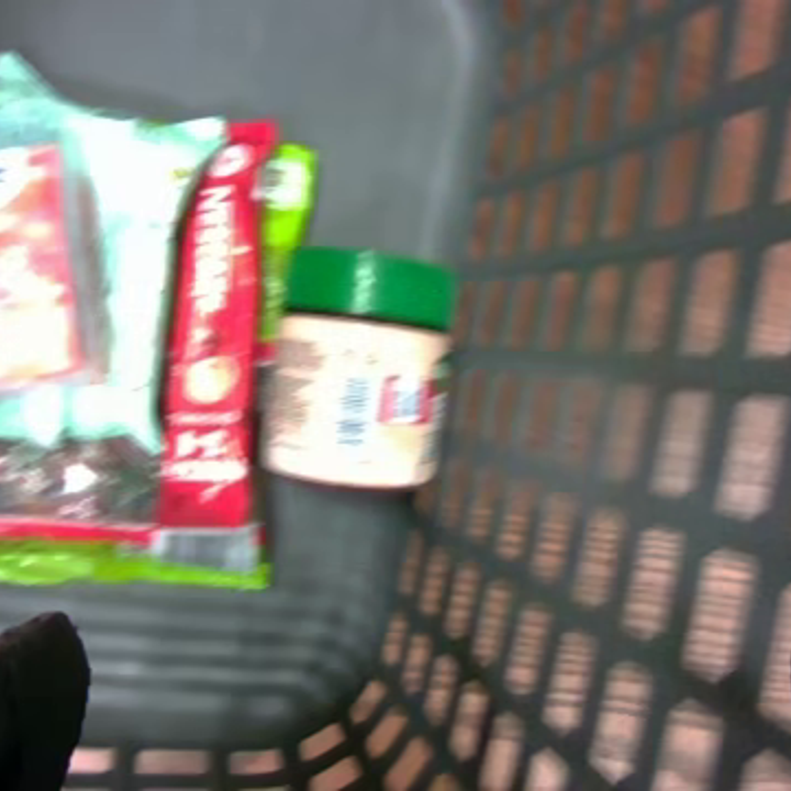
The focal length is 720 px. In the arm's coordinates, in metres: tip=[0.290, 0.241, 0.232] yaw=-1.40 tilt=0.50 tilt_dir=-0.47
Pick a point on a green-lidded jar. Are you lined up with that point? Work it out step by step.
Green-lidded jar: pixel (357, 405)
Spot straight below the gripper: (295, 464)
Error right in the image ≈ 0.020 m
Error up in the image ≈ 0.021 m
Image right, in the arm's axes = (cos(yaw), sin(yaw)) = (cos(-1.40), sin(-1.40)) = (0.170, -0.985)
Image up, in the arm's axes = (-sin(yaw), cos(yaw)) = (0.985, 0.170)
Move = error right × image right + error up × image up = 0.020 × (0.170, -0.985) + 0.021 × (0.985, 0.170) = (0.024, -0.016) m
Target = tip + move = (0.290, 0.241) + (0.024, -0.016) = (0.314, 0.225) m
Distance to move = √(0.024² + (-0.016)²) = 0.029 m
Lined up (within 0.02 m)? 0.029 ≥ 0.02, so no
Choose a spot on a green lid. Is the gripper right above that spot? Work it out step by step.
Green lid: pixel (365, 284)
Spot straight below the gripper: (295, 464)
Error right in the image ≈ 0.023 m
Error up in the image ≈ 0.063 m
Image right, in the arm's axes = (cos(yaw), sin(yaw)) = (cos(-1.40), sin(-1.40)) = (0.170, -0.985)
Image up, in the arm's axes = (-sin(yaw), cos(yaw)) = (0.985, 0.170)
Move = error right × image right + error up × image up = 0.023 × (0.170, -0.985) + 0.063 × (0.985, 0.170) = (0.066, -0.012) m
Target = tip + move = (0.290, 0.241) + (0.066, -0.012) = (0.356, 0.229) m
Distance to move = √(0.066² + (-0.012)²) = 0.067 m
Lined up (within 0.02 m)? 0.067 ≥ 0.02, so no
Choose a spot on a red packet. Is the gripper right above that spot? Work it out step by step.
Red packet: pixel (205, 495)
Spot straight below the gripper: (295, 464)
Error right in the image ≈ -0.030 m
Error up in the image ≈ -0.012 m
Image right, in the arm's axes = (cos(yaw), sin(yaw)) = (cos(-1.40), sin(-1.40)) = (0.170, -0.985)
Image up, in the arm's axes = (-sin(yaw), cos(yaw)) = (0.985, 0.170)
Move = error right × image right + error up × image up = -0.030 × (0.170, -0.985) + (-0.012) × (0.985, 0.170) = (-0.017, 0.028) m
Target = tip + move = (0.290, 0.241) + (-0.017, 0.028) = (0.273, 0.269) m
Distance to move = √((-0.017)² + 0.028²) = 0.033 m
Lined up (within 0.02 m)? 0.033 ≥ 0.02, so no
